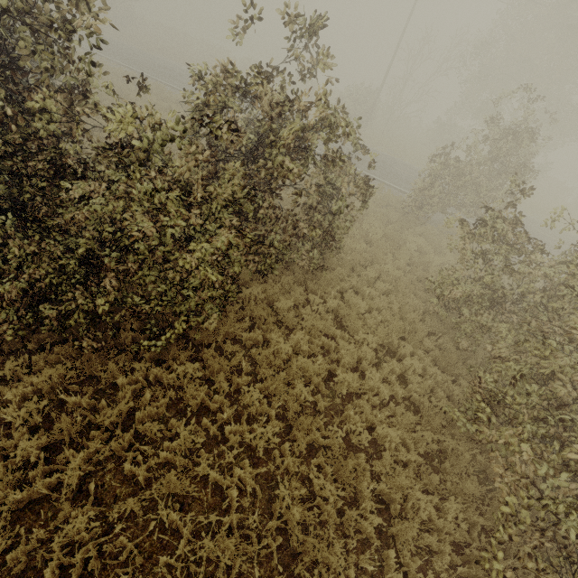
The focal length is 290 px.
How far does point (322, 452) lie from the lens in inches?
220

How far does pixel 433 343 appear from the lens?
8242mm

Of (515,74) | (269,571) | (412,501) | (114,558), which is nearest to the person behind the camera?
(114,558)

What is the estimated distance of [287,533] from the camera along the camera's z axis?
454cm

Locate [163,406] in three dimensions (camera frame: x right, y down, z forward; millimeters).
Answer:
(-2250, 2120, 5199)

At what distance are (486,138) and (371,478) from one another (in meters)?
13.3

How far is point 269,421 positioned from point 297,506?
1.63 meters

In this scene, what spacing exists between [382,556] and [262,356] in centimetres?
386

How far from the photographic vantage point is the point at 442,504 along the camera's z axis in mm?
5004

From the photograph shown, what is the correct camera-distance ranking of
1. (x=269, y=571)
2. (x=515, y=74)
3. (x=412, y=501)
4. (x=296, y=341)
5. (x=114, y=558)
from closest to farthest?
1. (x=114, y=558)
2. (x=269, y=571)
3. (x=412, y=501)
4. (x=296, y=341)
5. (x=515, y=74)

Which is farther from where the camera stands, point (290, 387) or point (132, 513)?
point (290, 387)

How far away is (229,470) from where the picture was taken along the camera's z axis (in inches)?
195

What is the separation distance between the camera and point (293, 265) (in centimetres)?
902

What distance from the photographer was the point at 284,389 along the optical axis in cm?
577

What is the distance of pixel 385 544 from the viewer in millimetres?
4758

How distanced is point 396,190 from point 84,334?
58.3ft

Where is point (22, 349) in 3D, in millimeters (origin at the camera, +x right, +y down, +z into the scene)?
(-5028, 1149, 5445)

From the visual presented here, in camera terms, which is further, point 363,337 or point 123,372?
point 363,337

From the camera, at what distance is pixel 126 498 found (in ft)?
14.3

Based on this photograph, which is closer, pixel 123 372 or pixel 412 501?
pixel 412 501

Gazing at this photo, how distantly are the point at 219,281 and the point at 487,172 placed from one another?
13988 mm
